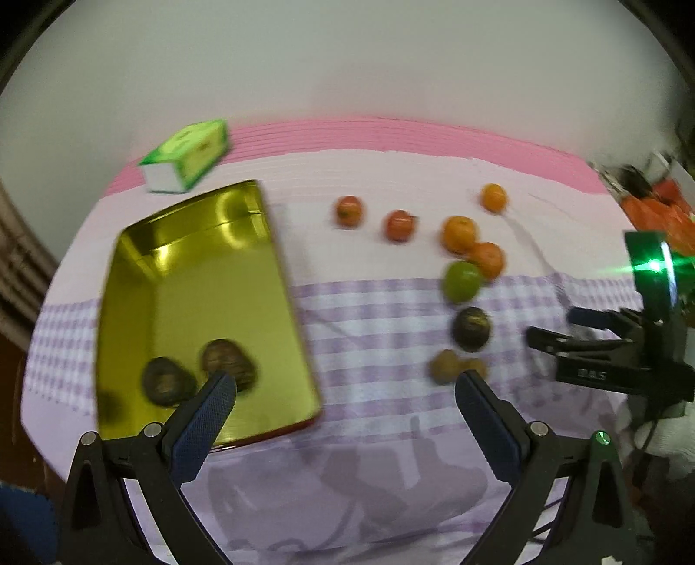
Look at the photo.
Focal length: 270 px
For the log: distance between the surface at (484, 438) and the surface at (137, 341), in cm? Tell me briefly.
The distance of the surface at (484, 438) from the surface at (137, 341) is about 27.7 cm.
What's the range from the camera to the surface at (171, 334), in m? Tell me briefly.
In this image, the depth of the surface at (171, 334) is roughly 0.203 m.
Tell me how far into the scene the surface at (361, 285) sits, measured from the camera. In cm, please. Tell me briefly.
Seen from the camera, the surface at (361, 285) lies at a depth of 23.4 cm.
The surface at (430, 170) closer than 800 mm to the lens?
Yes
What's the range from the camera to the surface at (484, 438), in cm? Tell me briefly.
The z-distance from the camera to the surface at (484, 438) is 7.5 cm.
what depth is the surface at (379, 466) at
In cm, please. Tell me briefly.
In camera coordinates, the surface at (379, 466) has a depth of 15.7 cm.
